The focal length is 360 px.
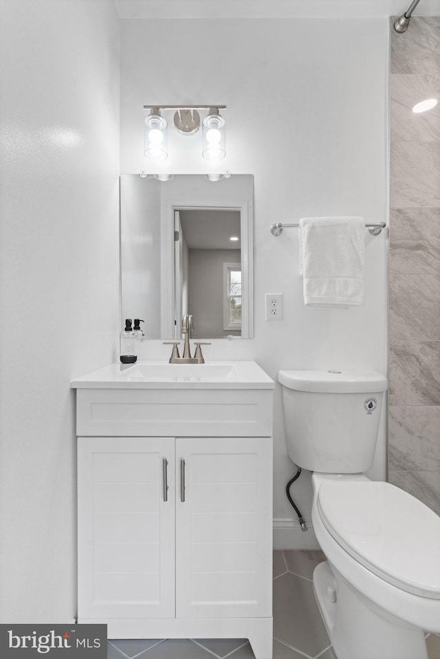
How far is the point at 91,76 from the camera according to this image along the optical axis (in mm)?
1282

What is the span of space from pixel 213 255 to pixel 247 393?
2.56 feet

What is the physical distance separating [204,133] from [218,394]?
1.19 m

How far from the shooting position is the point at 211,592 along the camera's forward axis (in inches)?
42.8

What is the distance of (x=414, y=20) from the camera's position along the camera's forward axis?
1.63 m

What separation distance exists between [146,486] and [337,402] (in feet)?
2.52

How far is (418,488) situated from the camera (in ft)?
5.27

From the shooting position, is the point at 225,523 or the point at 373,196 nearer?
the point at 225,523

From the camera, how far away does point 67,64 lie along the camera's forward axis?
3.56 feet

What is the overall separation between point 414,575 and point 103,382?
92 centimetres

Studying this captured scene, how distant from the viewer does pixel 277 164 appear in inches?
64.9

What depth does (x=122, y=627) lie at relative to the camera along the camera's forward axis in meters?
1.09

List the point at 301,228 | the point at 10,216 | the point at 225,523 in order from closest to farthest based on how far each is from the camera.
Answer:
1. the point at 10,216
2. the point at 225,523
3. the point at 301,228

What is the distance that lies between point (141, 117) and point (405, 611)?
1.97m

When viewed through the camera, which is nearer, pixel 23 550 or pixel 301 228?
pixel 23 550

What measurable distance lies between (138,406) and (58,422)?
0.22m

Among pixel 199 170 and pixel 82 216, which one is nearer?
pixel 82 216

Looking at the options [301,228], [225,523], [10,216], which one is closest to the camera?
[10,216]

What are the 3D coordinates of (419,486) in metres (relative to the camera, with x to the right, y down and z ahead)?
(0.89, 0.70, 1.61)

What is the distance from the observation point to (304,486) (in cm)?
165

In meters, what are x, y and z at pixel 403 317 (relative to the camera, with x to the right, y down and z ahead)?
(0.82, -0.05, 1.63)

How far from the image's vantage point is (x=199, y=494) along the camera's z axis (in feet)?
3.58

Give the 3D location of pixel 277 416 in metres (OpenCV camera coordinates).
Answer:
(0.26, 0.39, 1.63)
